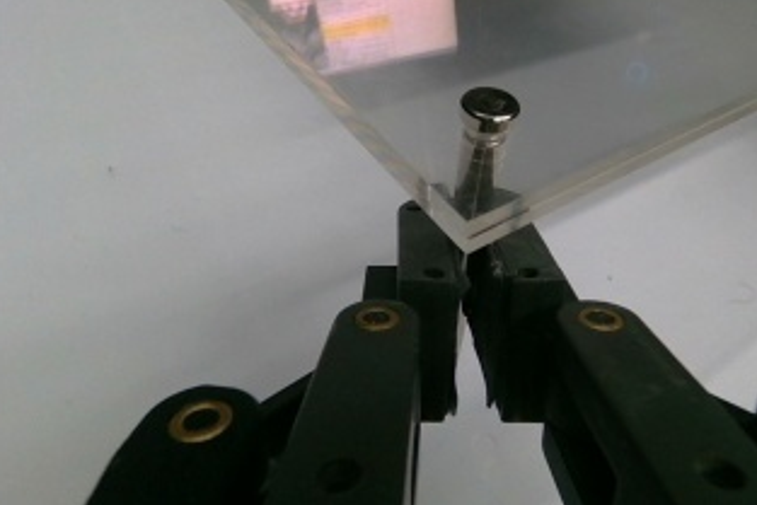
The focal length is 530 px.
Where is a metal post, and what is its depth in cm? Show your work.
Location: (480, 151)
Opposite edges: (481, 212), (491, 87)
Size in pixels = √((491 - 481)² + (212 - 87)²) = 125 px
Physical size ≈ 2.3 cm
Distance = focal length · physical size / size in pixels = 530 · 2.3 / 125 = 9.8 cm
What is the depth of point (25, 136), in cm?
15.5
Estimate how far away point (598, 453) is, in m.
0.071
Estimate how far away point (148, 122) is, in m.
0.169
